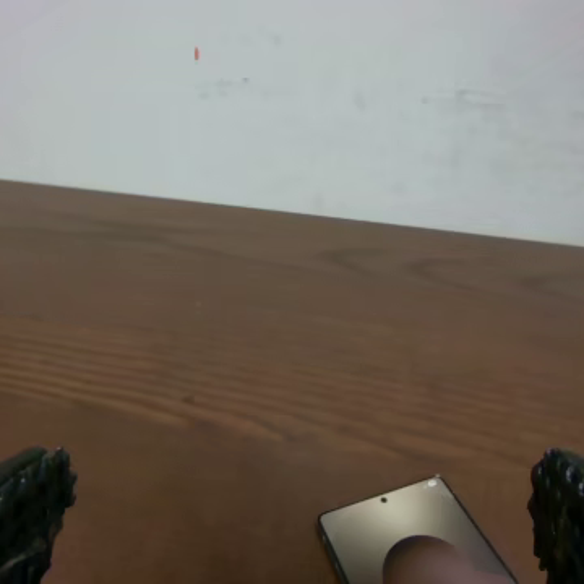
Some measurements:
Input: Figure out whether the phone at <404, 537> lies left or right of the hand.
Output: right
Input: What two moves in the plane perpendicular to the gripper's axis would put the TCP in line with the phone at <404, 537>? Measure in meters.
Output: right 0.052 / down 0.154
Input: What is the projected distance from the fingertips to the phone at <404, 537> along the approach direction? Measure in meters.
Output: 0.112
